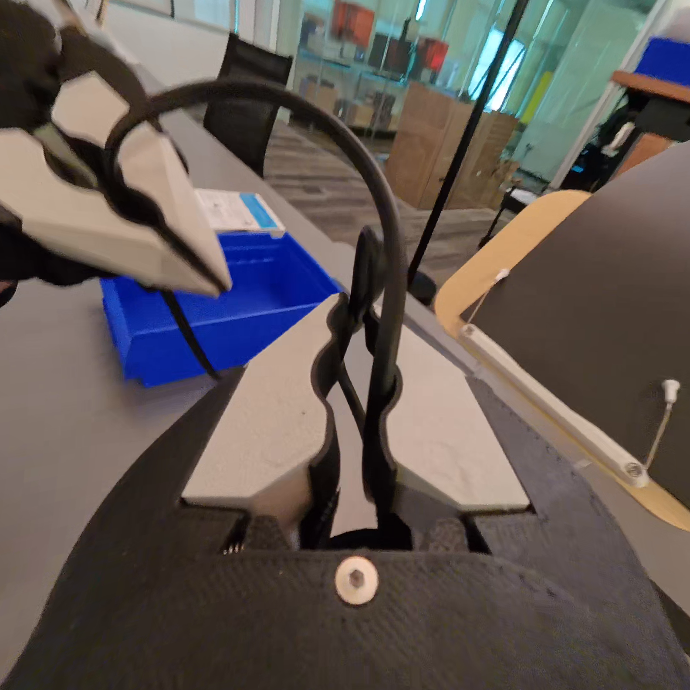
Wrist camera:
The spot at pixel (558,315) and the spot at pixel (494,177): which of them is farther from the lens?
the spot at pixel (494,177)

Length of the straight line joining the spot at pixel (558,315) and the spot at pixel (561,137)?
4.24 meters

The spot at pixel (315,139) and the spot at pixel (561,137): which one is nearer to the camera?
the spot at pixel (561,137)

Tell me if the spot at pixel (590,407) is nearer to the camera than 0.8 meters.
yes

If you measured from the camera, would the spot at pixel (310,617) or the spot at pixel (547,25) be closer?
the spot at pixel (310,617)

